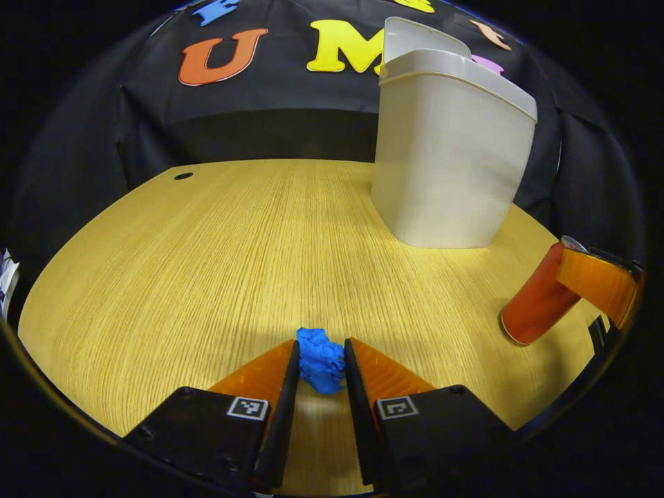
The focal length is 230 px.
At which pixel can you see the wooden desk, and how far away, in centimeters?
(216, 256), 21.1 centimeters

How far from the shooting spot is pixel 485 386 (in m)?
0.107

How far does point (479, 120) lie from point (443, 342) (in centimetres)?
23.9

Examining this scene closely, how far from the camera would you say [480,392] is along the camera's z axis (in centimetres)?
10.4

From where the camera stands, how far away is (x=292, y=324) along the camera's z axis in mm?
155

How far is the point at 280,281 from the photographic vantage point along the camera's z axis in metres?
0.192

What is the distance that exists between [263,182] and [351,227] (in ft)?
0.775

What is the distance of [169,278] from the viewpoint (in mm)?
176

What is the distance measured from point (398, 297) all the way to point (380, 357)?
8.1 cm

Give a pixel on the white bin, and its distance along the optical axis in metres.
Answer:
[448, 152], 0.176 metres

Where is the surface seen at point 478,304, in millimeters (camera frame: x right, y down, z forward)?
(149, 62, 180)

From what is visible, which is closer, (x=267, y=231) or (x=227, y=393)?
(x=227, y=393)

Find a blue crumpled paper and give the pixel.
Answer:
(321,361)

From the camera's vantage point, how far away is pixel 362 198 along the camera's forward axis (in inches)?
14.33

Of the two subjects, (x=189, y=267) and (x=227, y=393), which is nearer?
(x=227, y=393)

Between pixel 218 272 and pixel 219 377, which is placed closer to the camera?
pixel 219 377

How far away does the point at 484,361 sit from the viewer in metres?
0.128

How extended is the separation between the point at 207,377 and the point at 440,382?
16.4 centimetres

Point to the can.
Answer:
[531, 308]

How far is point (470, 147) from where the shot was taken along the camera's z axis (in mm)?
170

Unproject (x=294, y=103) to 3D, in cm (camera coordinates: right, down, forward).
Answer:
(-9.7, -45.8, 48.0)
